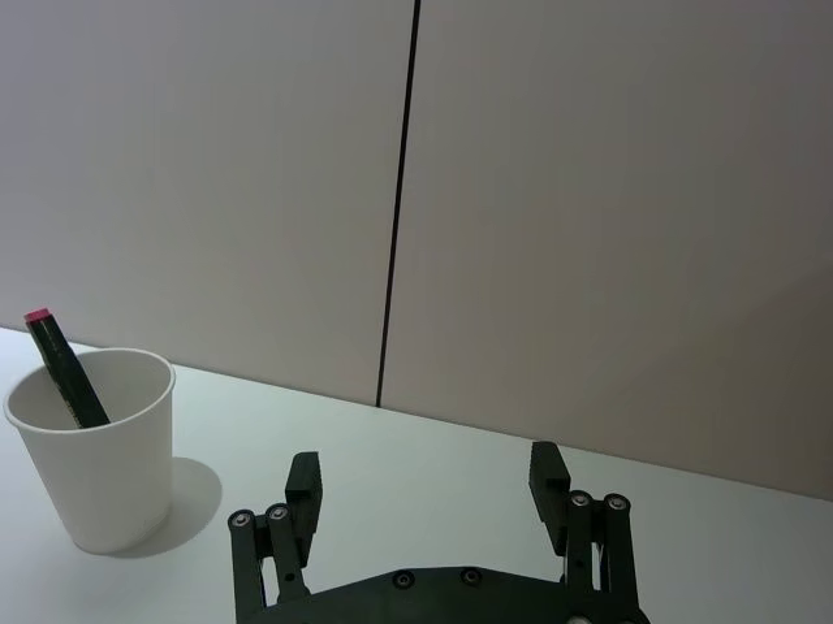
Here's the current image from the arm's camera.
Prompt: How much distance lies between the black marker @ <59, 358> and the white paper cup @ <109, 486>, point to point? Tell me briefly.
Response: Estimated: 3.3 inches.

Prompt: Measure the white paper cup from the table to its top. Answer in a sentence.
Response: It stands 5.4 inches high.

